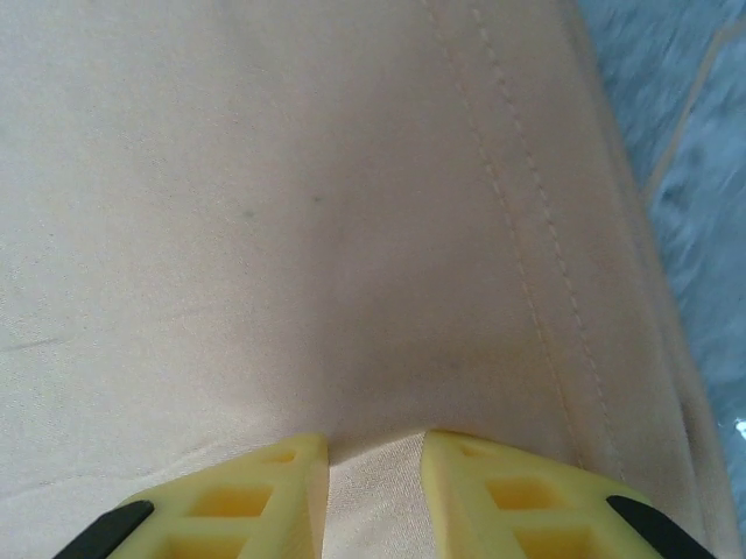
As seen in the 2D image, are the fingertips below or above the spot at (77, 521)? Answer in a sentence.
The fingertips appear above the spot at (77, 521) in the 2D image.
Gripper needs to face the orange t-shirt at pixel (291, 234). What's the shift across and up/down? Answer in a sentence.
Shift it 1.7 centimetres to the left and 4.3 centimetres up.
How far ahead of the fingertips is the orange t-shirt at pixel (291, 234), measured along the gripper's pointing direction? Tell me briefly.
About 1.2 centimetres along the axis.
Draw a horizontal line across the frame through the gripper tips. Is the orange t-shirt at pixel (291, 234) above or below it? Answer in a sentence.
In the frame, the orange t-shirt at pixel (291, 234) is above the gripper tips.
